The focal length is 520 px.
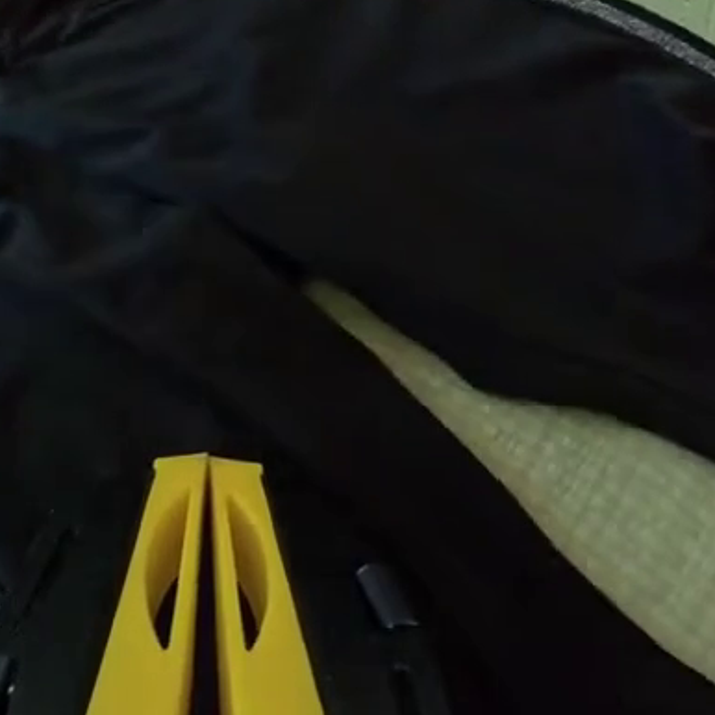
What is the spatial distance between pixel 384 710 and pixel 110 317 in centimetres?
17.4

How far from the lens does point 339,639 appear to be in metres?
0.073

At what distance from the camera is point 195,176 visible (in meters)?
0.219

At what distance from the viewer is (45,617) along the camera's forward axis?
0.062 meters

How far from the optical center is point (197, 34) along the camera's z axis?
0.266 meters

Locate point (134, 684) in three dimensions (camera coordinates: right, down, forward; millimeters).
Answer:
(-29, 44, 56)

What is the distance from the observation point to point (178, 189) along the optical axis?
0.717 feet

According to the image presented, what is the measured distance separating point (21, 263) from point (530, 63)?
0.833ft

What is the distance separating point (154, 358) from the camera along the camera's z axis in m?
0.182

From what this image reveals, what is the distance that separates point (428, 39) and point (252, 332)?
0.179 meters

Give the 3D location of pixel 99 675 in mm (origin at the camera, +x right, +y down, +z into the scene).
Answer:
(-34, 43, 56)

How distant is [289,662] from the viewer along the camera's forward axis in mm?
67

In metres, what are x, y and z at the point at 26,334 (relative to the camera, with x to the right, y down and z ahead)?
(-0.138, -0.016, 0.193)

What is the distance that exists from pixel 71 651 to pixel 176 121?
0.801 ft

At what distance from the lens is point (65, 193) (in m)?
0.227

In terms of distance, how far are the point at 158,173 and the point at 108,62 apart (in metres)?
0.116

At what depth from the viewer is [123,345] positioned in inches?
7.36

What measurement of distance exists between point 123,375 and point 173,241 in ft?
0.189
